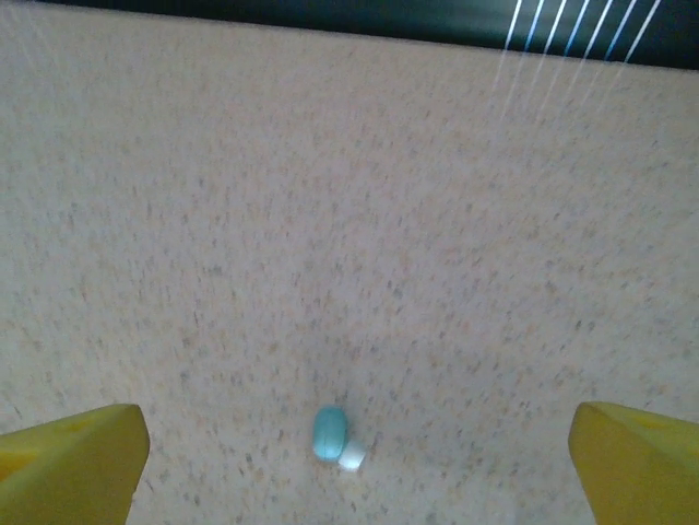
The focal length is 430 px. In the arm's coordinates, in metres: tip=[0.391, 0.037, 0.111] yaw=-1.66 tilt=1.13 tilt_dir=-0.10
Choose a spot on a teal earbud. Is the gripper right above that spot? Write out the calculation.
Teal earbud: pixel (329, 433)
Where the gripper would land: (350, 506)
Error right in the picture ≈ -0.008 m
Error up in the picture ≈ 0.024 m
Picture right, in the arm's axes = (cos(yaw), sin(yaw)) = (cos(-1.66), sin(-1.66)) = (-0.089, -0.996)
Picture up, in the arm's axes = (-sin(yaw), cos(yaw)) = (0.996, -0.089)
Move = error right * picture right + error up * picture up = -0.008 * (-0.089, -0.996) + 0.024 * (0.996, -0.089) = (0.025, 0.006) m
Target = tip + move = (0.391, 0.037) + (0.025, 0.006) = (0.416, 0.043) m
Distance to move = sqrt(0.025^2 + 0.006^2) = 0.026 m
Lined up (within 0.02 m)? 0.026 >= 0.02, so no
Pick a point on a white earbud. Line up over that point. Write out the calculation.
White earbud: pixel (351, 456)
Where the gripper would land: (350, 506)
Error right in the picture ≈ 0.000 m
Error up in the picture ≈ 0.017 m
Picture right, in the arm's axes = (cos(yaw), sin(yaw)) = (cos(-1.66), sin(-1.66)) = (-0.089, -0.996)
Picture up, in the arm's axes = (-sin(yaw), cos(yaw)) = (0.996, -0.089)
Move = error right * picture right + error up * picture up = 0.000 * (-0.089, -0.996) + 0.017 * (0.996, -0.089) = (0.017, -0.002) m
Target = tip + move = (0.391, 0.037) + (0.017, -0.002) = (0.408, 0.035) m
Distance to move = sqrt(0.017^2 + (-0.002)^2) = 0.017 m
Lined up already (within 0.02 m)? 0.017 < 0.02, so yes
